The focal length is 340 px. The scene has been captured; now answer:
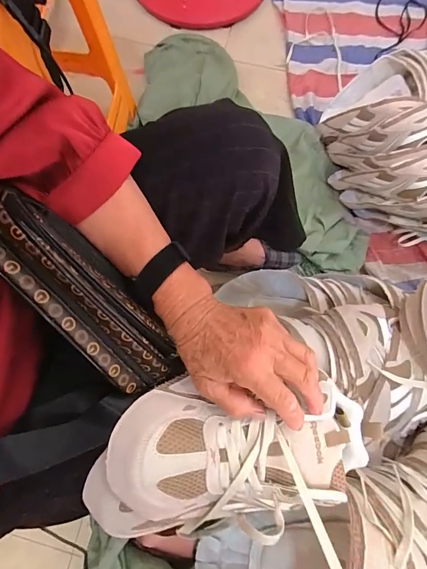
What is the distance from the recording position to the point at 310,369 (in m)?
0.287

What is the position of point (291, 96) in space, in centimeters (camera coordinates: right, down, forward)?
(21.8, -53.6, 99.3)

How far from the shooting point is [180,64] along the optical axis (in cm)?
98.5

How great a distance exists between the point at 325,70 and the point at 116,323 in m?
1.074

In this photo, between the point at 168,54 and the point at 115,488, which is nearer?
the point at 115,488

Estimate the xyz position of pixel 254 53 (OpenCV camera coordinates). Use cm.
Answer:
(12.3, -71.3, 106.5)

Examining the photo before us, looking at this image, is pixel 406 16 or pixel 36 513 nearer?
pixel 36 513

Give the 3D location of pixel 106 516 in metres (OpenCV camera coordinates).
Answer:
(-0.094, 0.200, 0.295)

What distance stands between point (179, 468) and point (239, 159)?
0.921 ft

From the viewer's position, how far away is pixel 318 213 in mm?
779

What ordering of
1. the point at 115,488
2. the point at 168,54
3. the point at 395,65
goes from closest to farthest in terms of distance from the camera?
the point at 115,488
the point at 395,65
the point at 168,54

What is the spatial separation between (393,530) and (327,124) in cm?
79.0

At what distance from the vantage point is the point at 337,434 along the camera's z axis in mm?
321

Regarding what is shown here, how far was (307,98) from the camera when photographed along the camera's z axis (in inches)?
38.93

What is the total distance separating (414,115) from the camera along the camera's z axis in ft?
2.261

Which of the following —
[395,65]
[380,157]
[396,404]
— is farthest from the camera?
[395,65]

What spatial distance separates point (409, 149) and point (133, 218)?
632mm

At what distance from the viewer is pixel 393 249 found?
0.840 meters

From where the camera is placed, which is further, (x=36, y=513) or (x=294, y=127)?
(x=294, y=127)

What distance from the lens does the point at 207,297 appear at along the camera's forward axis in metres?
0.319

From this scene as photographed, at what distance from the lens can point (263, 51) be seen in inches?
41.79

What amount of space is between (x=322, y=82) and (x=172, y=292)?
97.6 cm

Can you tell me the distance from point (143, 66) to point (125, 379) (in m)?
1.051
